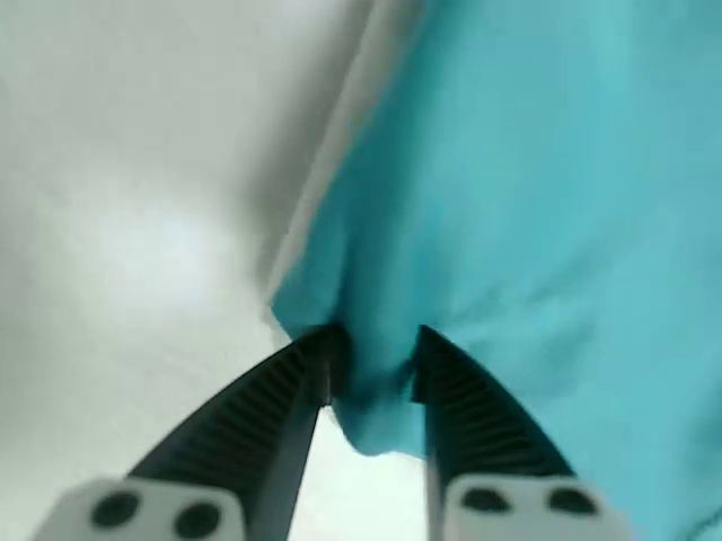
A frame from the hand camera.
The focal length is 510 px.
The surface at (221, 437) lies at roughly 9.1 centimetres from the camera.
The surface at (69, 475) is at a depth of 17.2 centimetres.
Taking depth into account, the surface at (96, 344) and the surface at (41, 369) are 2.0 centimetres apart.
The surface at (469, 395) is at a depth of 10.5 centimetres.
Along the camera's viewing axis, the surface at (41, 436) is 16.6 centimetres out.
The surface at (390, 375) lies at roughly 13.4 centimetres from the camera.
